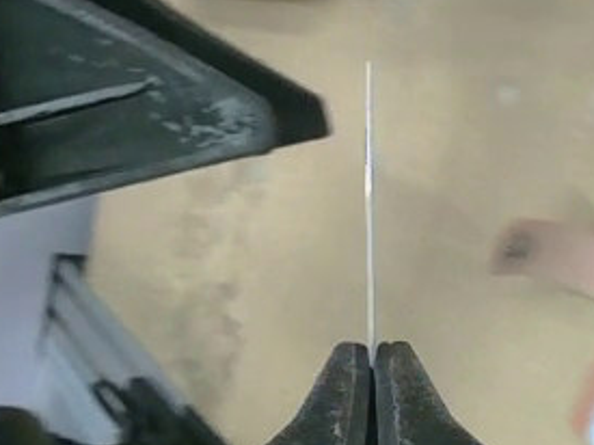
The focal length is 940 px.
**Work out which of the spot at pixel (199, 35) and the spot at pixel (236, 366) is closer to the camera.**
The spot at pixel (199, 35)

**From where the camera stands, is the spot at pixel (407, 255) or the spot at pixel (156, 141) closer?**
The spot at pixel (156, 141)

**What is the depth value of the spot at pixel (381, 143), in centimeters?**
41.4 cm

**Figure out whether the spot at pixel (52, 415) or the spot at pixel (582, 184) is nearer the camera.**
The spot at pixel (582, 184)

